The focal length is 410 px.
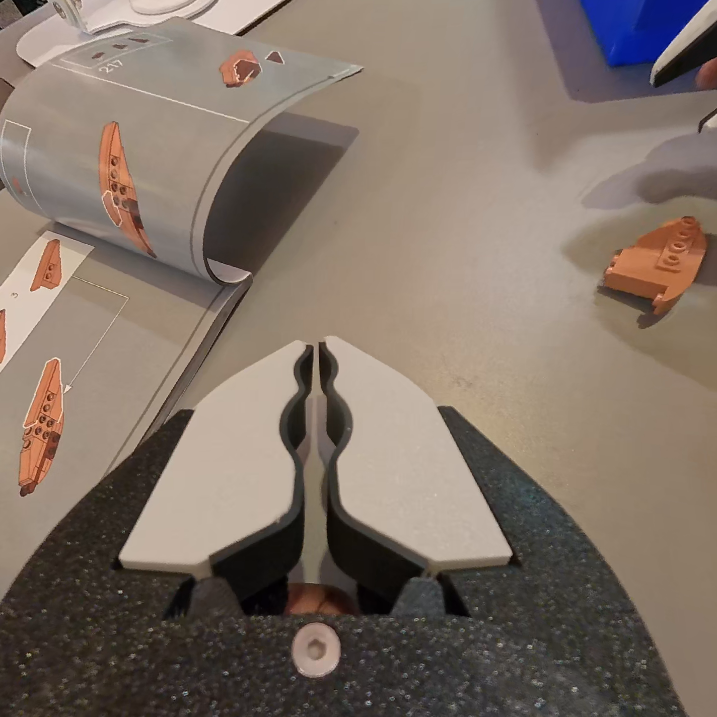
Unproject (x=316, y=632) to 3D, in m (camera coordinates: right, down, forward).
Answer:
(-0.006, 0.035, 0.050)

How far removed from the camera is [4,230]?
0.222 meters

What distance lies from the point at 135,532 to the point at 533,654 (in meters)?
0.060

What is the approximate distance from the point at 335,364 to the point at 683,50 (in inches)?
6.66

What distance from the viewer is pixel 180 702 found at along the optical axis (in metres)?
0.042

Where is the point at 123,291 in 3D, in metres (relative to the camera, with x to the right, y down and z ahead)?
(-0.117, -0.033, 0.190)

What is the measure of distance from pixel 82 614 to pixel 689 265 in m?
0.217

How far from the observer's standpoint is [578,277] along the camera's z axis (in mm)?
189

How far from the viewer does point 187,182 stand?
6.00 inches

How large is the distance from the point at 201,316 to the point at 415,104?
0.180 m

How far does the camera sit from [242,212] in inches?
8.61

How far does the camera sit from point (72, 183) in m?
0.168

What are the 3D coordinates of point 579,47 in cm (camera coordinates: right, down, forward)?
(12.8, -18.3, 26.2)

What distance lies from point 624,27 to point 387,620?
29.6 cm

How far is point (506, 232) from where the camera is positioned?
0.202 metres

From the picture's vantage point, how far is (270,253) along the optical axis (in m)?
0.205

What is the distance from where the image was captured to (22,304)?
0.627 feet
